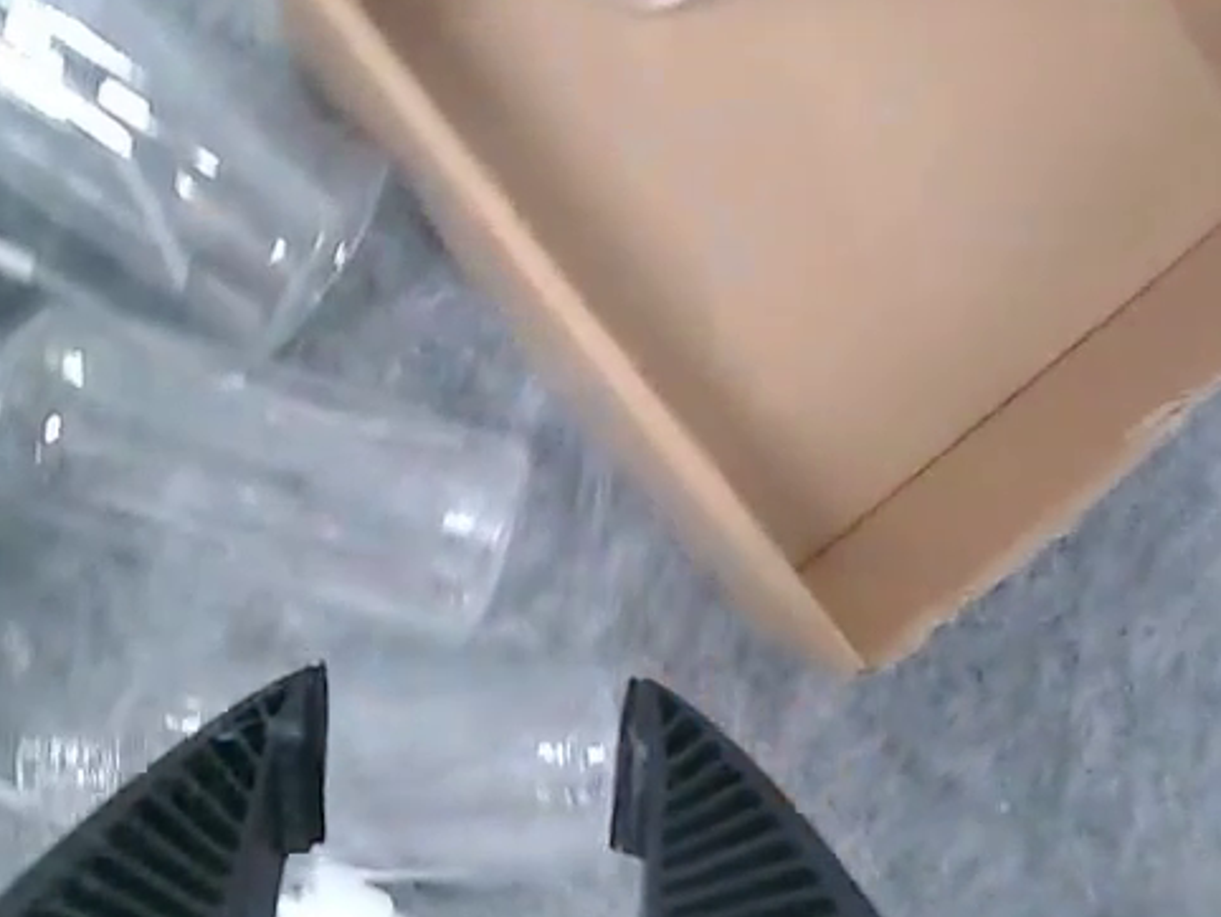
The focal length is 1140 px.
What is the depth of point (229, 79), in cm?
23.9
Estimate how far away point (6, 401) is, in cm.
23.8
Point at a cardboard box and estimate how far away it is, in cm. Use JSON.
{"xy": [867, 231], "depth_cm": 25.4}
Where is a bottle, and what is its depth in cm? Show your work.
Location: (274, 480)
Endpoints: (169, 557), (228, 368)
Span in the image = √((228 - 169)² + (557 - 368)²) = 198 px
Actual span ≈ 4.2 cm
Depth = focal length · actual span / span in the image = 1140 · 4.2 / 198 = 24.2 cm
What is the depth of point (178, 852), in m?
0.10
